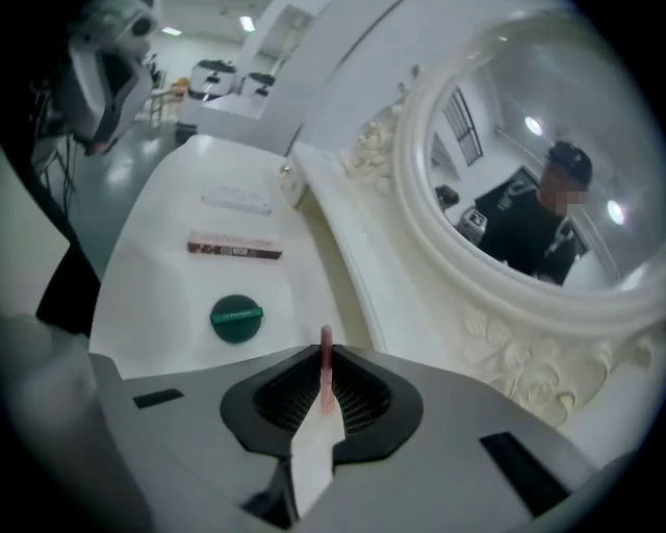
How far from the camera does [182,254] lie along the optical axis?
163mm

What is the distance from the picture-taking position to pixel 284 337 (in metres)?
0.182

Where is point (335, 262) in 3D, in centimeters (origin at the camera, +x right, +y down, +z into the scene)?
(1.3, -0.9, 30.7)

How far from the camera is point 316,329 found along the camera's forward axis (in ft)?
0.689

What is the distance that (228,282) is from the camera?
0.181 m

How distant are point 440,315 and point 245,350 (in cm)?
25.4

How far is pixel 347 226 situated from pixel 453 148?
246 mm

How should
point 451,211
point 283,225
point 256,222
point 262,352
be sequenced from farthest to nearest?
1. point 283,225
2. point 256,222
3. point 451,211
4. point 262,352

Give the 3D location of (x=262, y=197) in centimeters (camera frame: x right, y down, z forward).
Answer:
(-13.2, -14.0, 28.4)

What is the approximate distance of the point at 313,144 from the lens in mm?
642

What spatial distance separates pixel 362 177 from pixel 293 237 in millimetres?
210

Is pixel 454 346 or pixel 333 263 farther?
pixel 333 263

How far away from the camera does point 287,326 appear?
0.192 meters

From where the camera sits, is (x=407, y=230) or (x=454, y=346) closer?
(x=454, y=346)

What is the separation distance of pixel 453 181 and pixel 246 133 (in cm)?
113.1

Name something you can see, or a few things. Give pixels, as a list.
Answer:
- ornate mirror (520, 156)
- thin pink stick (326, 341)

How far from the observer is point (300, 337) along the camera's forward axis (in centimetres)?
19.2

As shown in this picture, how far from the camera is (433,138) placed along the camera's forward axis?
21.6 centimetres
